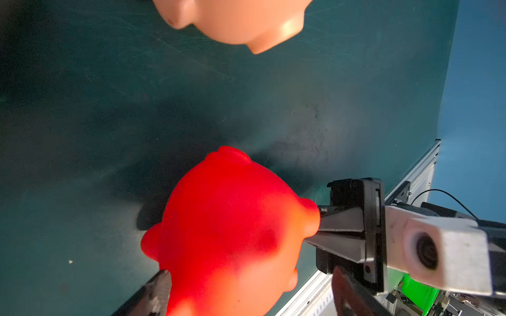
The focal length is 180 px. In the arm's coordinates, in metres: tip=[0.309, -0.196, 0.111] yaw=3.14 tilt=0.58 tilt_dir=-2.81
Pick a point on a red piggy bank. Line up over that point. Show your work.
Red piggy bank: pixel (225, 240)
Going straight down, the gripper lands at: (245, 256)
Offset right in the image ≈ -0.007 m
Offset up in the image ≈ 0.006 m
Image right, in the arm's axes = (cos(yaw), sin(yaw)) = (cos(3.14), sin(3.14)) = (-1.000, 0.002)
Image up, in the arm's axes = (-sin(yaw), cos(yaw)) = (-0.002, -1.000)
Move = offset right × image right + offset up × image up = -0.007 × (-1.000, 0.002) + 0.006 × (-0.002, -1.000) = (0.007, -0.006) m
Goal = tip + move = (0.309, -0.196) + (0.007, -0.006) = (0.316, -0.202) m
Length of the move = √(0.007² + (-0.006)²) = 0.009 m
Lined up to begin with (within 0.02 m)? 0.009 < 0.02, so yes
